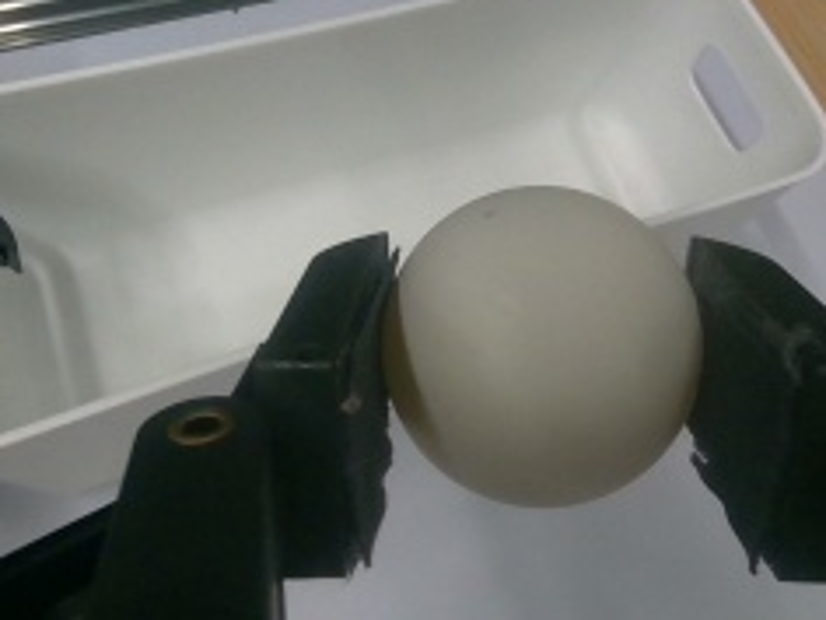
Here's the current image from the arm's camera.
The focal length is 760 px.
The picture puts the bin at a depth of 286 mm.
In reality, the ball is 36 mm wide.
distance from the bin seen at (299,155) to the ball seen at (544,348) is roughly 221 mm
